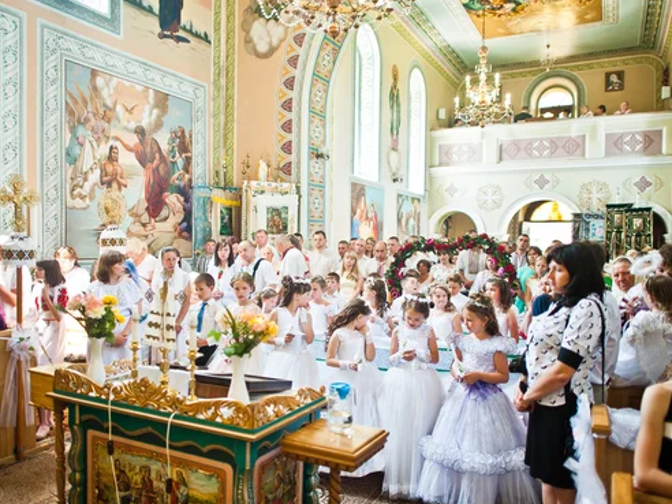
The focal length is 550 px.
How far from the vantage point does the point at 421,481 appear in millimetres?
4074

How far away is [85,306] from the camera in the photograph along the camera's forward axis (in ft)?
11.4

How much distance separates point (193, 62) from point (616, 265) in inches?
367

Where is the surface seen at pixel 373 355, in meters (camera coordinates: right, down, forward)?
(0.32, 0.88, 4.63)

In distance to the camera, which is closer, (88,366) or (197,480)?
(197,480)

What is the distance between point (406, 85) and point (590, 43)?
723cm

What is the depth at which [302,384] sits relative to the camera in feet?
15.7

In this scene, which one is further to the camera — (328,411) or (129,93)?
(129,93)

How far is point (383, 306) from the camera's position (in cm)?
679

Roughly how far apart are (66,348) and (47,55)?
16.1 feet

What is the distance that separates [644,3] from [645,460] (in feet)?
59.2

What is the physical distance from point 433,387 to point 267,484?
1909 millimetres

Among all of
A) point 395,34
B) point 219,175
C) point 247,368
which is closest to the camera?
point 247,368

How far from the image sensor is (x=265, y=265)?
8.53 meters

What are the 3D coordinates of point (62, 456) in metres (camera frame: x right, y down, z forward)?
(-1.84, 1.38, 3.59)

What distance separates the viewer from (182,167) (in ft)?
36.4

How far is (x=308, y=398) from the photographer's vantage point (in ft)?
10.1

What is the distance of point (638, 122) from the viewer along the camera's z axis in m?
17.4

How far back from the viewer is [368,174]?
1640 cm

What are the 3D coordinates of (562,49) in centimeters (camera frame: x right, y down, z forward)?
(830, -744, 2049)

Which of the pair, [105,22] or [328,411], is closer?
[328,411]

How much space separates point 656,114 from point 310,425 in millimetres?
18022

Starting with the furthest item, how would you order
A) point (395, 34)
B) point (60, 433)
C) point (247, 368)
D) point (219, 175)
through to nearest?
1. point (395, 34)
2. point (219, 175)
3. point (247, 368)
4. point (60, 433)
